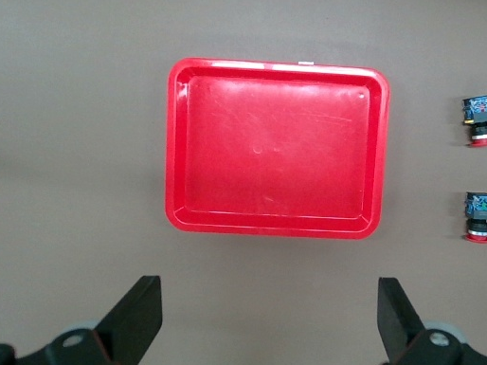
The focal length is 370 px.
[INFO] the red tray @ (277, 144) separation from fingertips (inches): 16.8
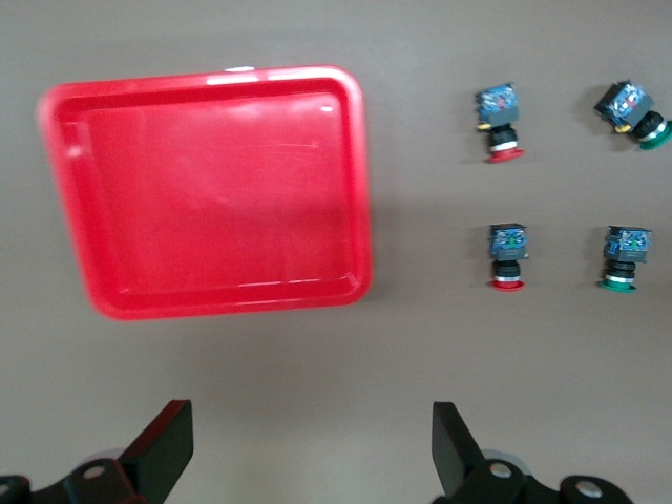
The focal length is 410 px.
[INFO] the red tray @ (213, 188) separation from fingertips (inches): 14.3
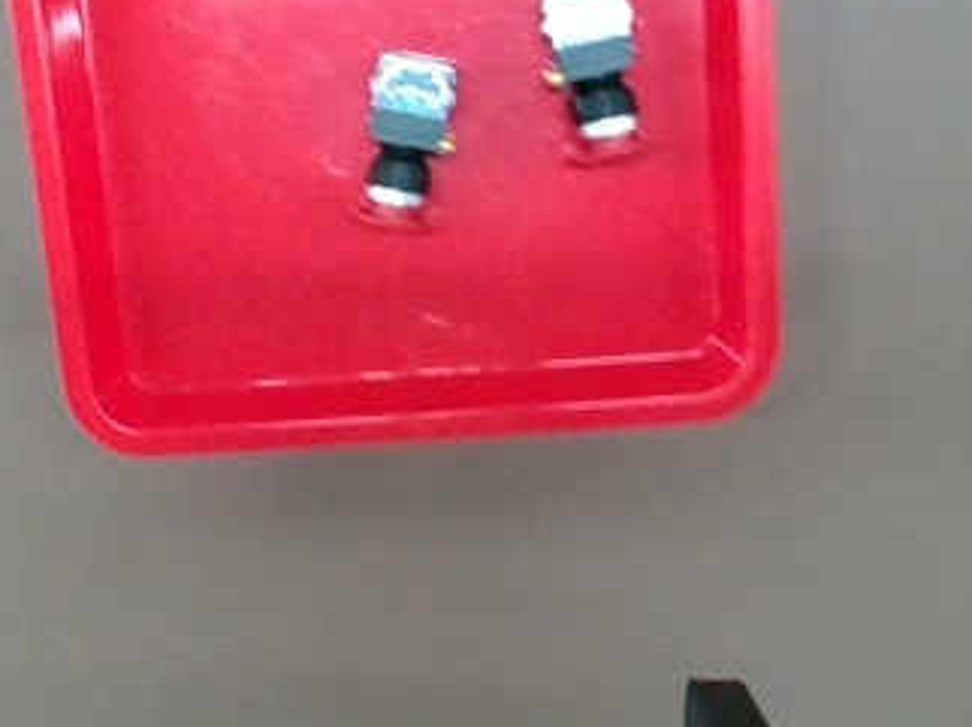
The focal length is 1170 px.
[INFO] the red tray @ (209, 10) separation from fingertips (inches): 16.9
